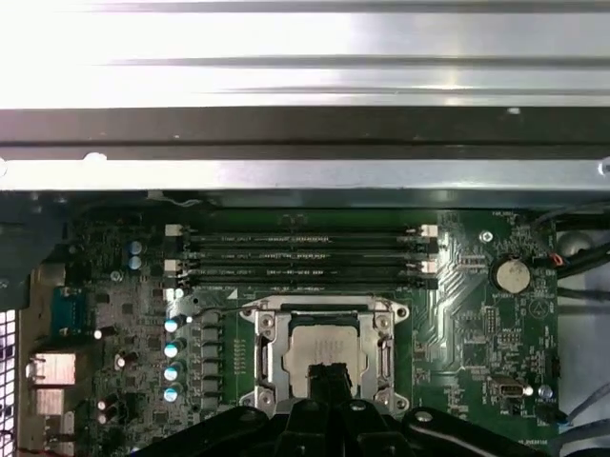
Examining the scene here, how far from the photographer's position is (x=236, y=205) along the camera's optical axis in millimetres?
231

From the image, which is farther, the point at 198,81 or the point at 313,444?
the point at 198,81

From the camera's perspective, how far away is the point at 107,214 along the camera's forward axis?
0.234 meters

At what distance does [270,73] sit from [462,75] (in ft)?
0.431

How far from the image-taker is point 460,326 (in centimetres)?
23.0

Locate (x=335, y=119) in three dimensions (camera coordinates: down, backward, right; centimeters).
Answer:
(-2.5, -8.3, 0.7)

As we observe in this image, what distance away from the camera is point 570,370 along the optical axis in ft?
0.791

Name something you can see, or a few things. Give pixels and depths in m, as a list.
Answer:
- cpu (320,347): 0.222 m

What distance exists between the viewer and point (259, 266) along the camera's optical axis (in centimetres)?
23.1

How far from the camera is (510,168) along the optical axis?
8.3cm

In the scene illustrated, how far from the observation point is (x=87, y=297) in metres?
0.234

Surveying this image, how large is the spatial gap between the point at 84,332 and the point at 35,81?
177 mm

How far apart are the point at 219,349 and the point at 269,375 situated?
0.110 ft

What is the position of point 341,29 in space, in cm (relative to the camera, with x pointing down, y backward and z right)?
(-13.9, -25.7, 2.6)

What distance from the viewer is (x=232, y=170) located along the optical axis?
0.084m

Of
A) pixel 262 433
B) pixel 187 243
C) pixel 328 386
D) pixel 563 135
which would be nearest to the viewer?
pixel 563 135

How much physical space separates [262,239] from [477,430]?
158 millimetres

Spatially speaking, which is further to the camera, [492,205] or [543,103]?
[543,103]
